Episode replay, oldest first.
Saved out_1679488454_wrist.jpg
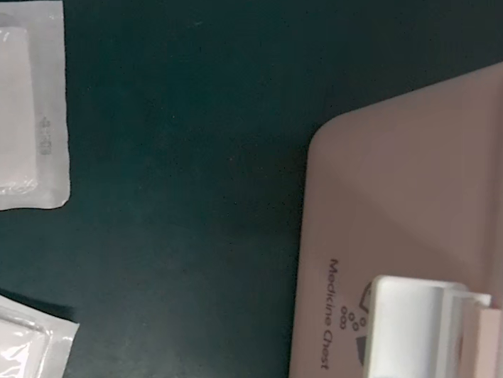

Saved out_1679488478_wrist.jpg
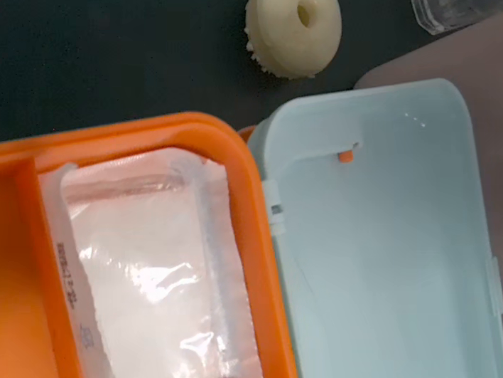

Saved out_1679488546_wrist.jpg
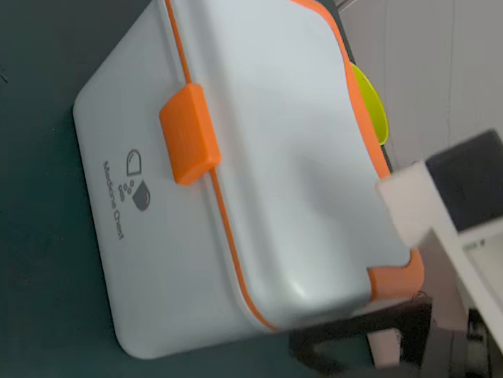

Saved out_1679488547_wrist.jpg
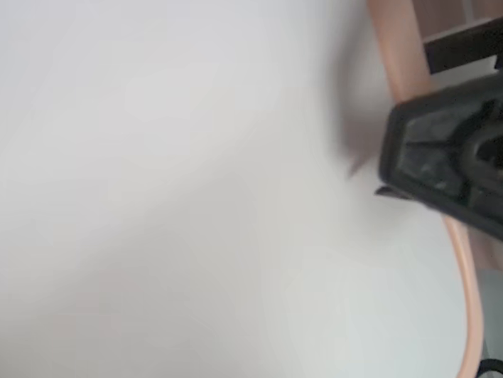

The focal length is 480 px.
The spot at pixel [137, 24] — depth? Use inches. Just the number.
2.5
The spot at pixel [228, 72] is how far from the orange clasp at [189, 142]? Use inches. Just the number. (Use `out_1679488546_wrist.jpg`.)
1.6
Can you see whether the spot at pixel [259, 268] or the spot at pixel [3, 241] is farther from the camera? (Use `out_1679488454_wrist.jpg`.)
spot at pixel [259, 268]
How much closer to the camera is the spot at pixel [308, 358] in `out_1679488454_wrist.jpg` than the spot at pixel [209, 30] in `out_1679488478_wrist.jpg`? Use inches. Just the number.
2.1
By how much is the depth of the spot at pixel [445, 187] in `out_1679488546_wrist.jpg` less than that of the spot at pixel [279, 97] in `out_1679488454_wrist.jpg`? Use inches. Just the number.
3.4
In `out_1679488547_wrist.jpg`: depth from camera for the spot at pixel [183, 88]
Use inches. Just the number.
2.7
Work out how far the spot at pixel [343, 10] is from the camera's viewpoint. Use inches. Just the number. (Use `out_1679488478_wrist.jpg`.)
16.1
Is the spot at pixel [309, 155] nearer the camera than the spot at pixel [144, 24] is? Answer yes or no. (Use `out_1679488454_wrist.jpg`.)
no
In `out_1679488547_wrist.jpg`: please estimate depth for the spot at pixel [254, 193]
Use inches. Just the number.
3.3
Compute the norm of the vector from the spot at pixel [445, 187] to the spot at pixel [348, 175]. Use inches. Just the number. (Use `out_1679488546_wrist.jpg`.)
4.1
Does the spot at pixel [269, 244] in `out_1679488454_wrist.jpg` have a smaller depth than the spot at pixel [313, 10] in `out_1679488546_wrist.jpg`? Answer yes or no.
yes
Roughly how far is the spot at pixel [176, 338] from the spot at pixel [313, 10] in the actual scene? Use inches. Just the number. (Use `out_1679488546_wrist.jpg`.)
9.3
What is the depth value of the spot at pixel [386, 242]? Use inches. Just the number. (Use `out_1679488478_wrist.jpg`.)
10.7
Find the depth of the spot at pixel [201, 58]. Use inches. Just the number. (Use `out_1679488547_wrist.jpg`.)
2.9
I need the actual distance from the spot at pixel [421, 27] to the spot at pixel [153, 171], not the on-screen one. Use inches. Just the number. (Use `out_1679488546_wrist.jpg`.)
25.8
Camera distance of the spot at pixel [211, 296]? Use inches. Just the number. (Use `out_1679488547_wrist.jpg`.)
2.9
